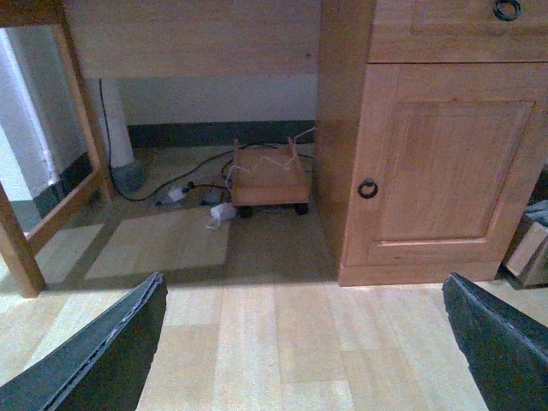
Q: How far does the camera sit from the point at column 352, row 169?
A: Around 28.6 inches.
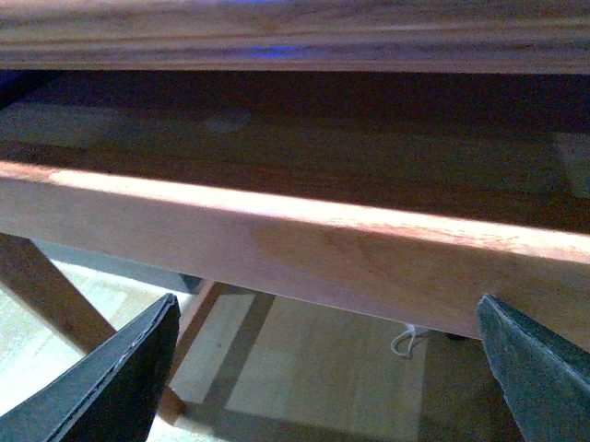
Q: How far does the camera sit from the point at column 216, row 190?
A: Around 4.4 inches.
